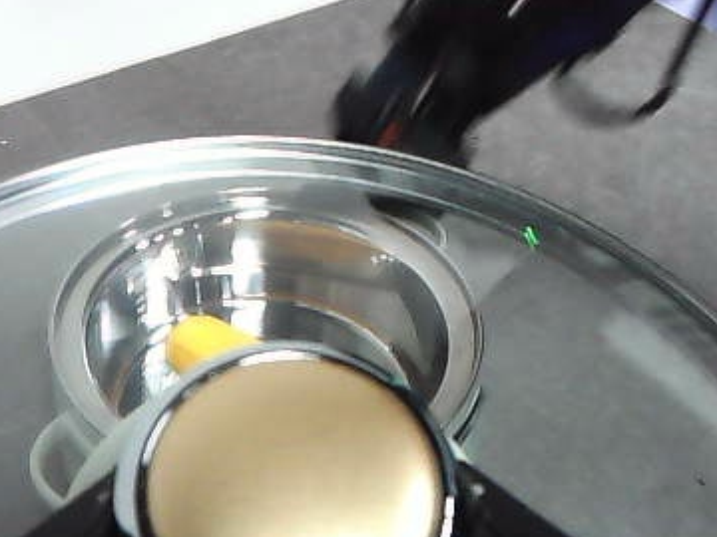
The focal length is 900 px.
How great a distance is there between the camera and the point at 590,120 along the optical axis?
35.66 inches

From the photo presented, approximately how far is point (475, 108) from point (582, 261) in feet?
0.533

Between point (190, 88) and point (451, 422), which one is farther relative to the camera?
point (190, 88)

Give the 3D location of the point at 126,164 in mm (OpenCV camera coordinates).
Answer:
(-64, -29, 246)

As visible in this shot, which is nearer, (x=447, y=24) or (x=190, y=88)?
(x=447, y=24)

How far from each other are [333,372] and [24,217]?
146 millimetres

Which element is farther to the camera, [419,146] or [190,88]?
[190,88]

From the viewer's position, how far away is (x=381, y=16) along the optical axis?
103.0cm

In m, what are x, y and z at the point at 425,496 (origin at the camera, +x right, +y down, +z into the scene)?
(0.008, 0.027, 0.106)

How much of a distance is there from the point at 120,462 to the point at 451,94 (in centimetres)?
29.6

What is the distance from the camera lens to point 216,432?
10.9 centimetres

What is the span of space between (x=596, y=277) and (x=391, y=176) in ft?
0.212

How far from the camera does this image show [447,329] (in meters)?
0.472

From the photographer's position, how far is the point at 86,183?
0.244m

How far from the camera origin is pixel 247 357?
0.387 ft

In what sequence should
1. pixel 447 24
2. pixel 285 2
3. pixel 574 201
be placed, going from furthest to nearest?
pixel 285 2
pixel 574 201
pixel 447 24

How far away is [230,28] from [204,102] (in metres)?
0.133

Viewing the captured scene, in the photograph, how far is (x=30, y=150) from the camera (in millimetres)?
792

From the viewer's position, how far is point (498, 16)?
14.03 inches

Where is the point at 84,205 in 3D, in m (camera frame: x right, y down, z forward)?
(-0.075, -0.017, 0.245)

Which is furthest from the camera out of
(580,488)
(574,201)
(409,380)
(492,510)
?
(574,201)

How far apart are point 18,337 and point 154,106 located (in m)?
0.317

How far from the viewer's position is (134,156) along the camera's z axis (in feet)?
0.807
